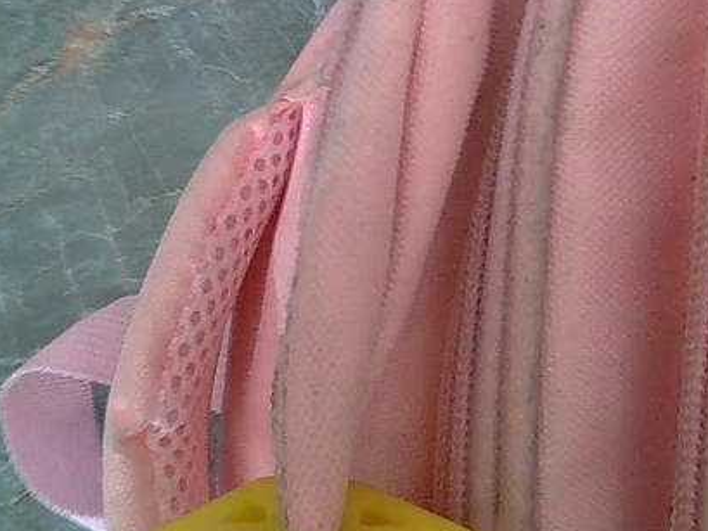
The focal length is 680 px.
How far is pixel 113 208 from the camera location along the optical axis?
6.92 inches

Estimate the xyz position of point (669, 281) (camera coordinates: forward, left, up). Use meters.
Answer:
(0.106, -0.048, -0.002)

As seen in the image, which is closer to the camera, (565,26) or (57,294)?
(565,26)

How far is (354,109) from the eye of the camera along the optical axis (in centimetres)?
8.5

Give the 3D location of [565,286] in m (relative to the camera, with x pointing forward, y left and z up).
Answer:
(0.101, -0.031, -0.003)

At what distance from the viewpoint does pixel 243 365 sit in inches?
4.53

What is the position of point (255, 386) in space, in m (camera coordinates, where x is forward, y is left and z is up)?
(0.114, 0.017, -0.021)

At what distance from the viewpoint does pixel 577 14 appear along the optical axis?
4.06 inches

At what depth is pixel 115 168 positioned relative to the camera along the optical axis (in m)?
0.17

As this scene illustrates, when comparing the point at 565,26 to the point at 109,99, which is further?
the point at 109,99

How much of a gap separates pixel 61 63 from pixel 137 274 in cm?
6.0

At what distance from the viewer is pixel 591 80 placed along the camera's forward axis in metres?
0.10

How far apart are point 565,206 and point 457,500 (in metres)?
0.05

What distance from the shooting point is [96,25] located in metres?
0.17

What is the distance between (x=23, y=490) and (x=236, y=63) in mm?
129

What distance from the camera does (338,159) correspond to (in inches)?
3.28

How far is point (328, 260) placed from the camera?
3.14 inches

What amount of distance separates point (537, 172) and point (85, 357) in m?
0.11

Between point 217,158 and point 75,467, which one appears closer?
point 217,158

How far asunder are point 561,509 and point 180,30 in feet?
0.47

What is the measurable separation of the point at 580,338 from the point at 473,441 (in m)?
0.02
